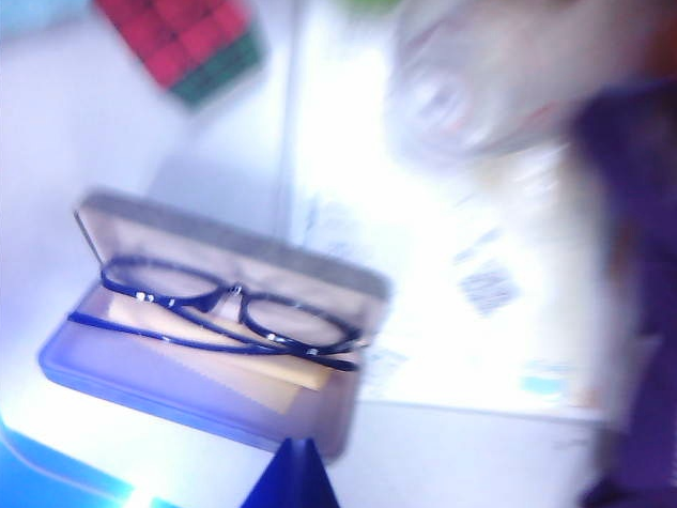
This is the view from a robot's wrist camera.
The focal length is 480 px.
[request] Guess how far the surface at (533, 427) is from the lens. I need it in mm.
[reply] 308 mm
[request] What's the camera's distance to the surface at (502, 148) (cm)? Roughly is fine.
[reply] 28 cm
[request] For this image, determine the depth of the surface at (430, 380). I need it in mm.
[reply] 296 mm
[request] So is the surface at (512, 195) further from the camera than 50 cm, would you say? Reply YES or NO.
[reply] NO
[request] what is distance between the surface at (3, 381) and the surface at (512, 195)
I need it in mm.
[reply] 326 mm
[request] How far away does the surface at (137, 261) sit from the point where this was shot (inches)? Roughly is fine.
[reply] 11 in
